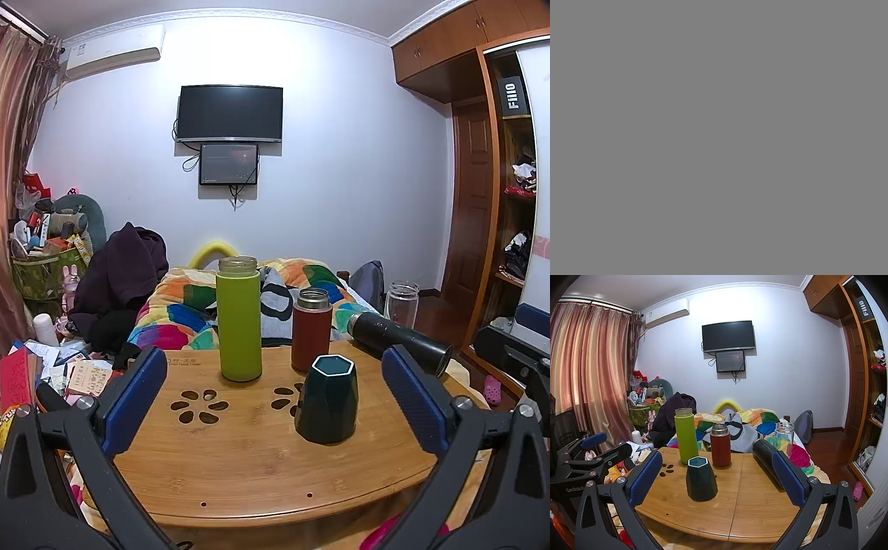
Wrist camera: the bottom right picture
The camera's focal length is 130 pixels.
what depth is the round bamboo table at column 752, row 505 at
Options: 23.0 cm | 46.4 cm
23.0 cm
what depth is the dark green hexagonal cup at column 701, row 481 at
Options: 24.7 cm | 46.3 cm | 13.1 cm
24.7 cm
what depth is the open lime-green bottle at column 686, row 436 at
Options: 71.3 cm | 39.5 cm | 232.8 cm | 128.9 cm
39.5 cm
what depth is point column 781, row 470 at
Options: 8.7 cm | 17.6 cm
8.7 cm
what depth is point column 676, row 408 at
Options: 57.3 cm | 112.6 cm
112.6 cm
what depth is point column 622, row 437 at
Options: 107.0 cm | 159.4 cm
159.4 cm
